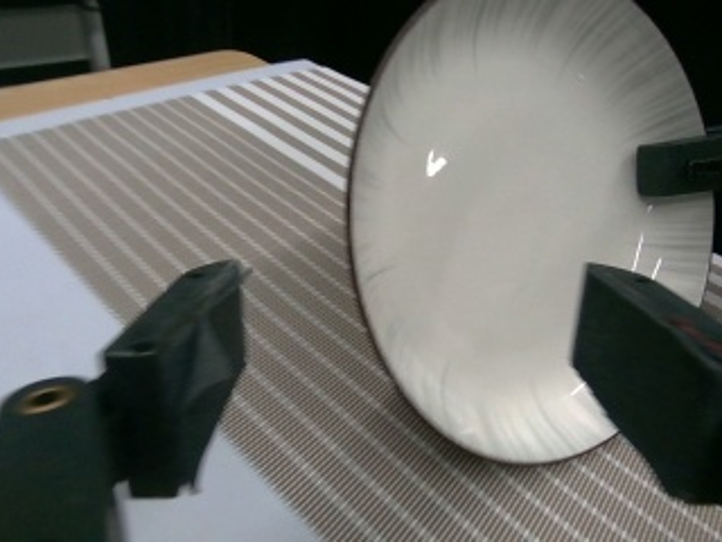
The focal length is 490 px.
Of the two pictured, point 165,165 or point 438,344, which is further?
point 165,165

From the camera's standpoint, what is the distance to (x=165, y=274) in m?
0.230

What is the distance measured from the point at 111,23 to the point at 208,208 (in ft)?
4.964

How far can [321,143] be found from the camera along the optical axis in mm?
345

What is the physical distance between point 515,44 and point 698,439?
0.167 metres

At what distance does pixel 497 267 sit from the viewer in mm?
203

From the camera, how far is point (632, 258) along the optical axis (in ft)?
0.726

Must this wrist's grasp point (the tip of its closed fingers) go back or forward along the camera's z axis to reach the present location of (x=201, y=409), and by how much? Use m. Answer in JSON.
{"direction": "back", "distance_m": 0.036}

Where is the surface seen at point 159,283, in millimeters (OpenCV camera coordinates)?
(-93, 6, 225)

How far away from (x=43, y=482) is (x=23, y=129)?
0.330 metres

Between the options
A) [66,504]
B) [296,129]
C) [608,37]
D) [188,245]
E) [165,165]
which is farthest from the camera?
[296,129]

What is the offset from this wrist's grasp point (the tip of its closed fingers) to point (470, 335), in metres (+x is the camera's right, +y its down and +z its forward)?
(0.032, 0.017, 0.074)

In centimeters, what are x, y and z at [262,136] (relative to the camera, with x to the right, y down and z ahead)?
(-6.8, -9.3, 34.0)

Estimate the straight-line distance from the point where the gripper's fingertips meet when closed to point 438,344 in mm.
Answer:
71

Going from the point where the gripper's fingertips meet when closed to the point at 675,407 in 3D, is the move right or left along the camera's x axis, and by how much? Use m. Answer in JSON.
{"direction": "right", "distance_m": 0.038}

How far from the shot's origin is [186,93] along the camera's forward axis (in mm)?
374

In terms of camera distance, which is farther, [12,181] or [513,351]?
[12,181]

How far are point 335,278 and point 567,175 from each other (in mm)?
117

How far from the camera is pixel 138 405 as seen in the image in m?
0.067

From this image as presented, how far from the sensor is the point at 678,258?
0.726 ft

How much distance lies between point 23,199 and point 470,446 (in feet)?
0.823

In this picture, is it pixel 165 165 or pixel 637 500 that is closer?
pixel 637 500

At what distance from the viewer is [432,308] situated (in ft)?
0.602

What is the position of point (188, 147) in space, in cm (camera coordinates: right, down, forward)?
(-11.1, -7.9, 31.5)

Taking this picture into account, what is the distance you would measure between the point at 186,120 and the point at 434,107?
225 millimetres

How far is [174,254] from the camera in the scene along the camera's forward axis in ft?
0.791

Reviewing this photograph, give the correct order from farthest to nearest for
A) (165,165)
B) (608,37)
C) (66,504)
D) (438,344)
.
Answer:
1. (165,165)
2. (608,37)
3. (438,344)
4. (66,504)
